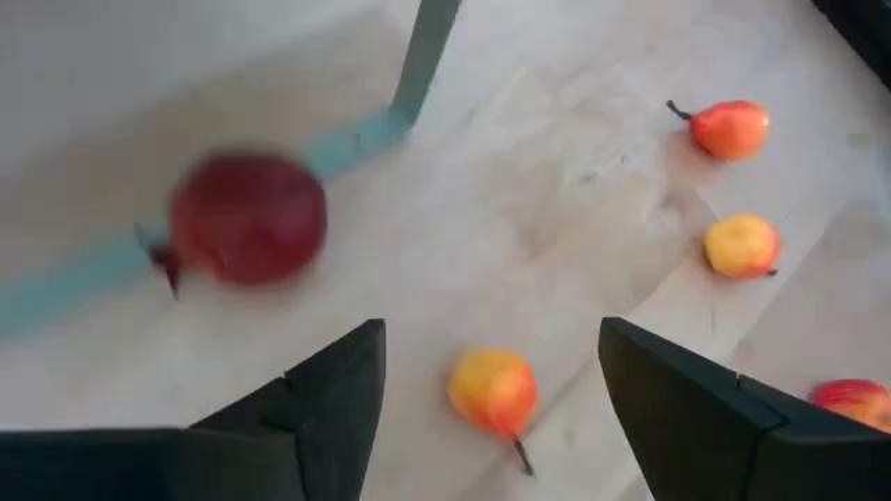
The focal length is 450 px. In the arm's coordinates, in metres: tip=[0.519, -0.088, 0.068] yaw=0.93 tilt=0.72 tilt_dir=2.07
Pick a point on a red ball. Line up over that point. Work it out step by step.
Red ball: at (248, 219)
Where the gripper would land: (416, 353)
Offset right in the image ≈ -0.060 m
Offset up in the image ≈ 0.033 m
Image right, in the arm's axes = (cos(yaw), sin(yaw)) = (cos(0.93), sin(0.93)) = (0.598, 0.802)
Image up, in the arm's axes = (-sin(yaw), cos(yaw)) = (-0.802, 0.598)
Move = offset right · image right + offset up · image up = -0.060 · (0.598, 0.802) + 0.033 · (-0.802, 0.598) = (-0.062, -0.028) m
Goal = tip + move = (0.519, -0.088) + (-0.062, -0.028) = (0.457, -0.116) m
Length of the move = √((-0.062)² + (-0.028)²) = 0.068 m
Lined up before moving (within 0.02 m)? 0.068 ≥ 0.02, so no
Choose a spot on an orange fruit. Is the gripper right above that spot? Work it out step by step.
Orange fruit: at (493, 393)
Where the gripper would land: (416, 353)
Offset right in the image ≈ 0.020 m
Offset up in the image ≈ -0.014 m
Image right, in the arm's axes = (cos(yaw), sin(yaw)) = (cos(0.93), sin(0.93)) = (0.598, 0.802)
Image up, in the arm's axes = (-sin(yaw), cos(yaw)) = (-0.802, 0.598)
Move = offset right · image right + offset up · image up = 0.020 · (0.598, 0.802) + (-0.014) · (-0.802, 0.598) = (0.023, 0.008) m
Goal = tip + move = (0.519, -0.088) + (0.023, 0.008) = (0.542, -0.080) m
Length of the move = √(0.023² + 0.008²) = 0.024 m
Lined up (within 0.02 m)? 0.024 ≥ 0.02, so no
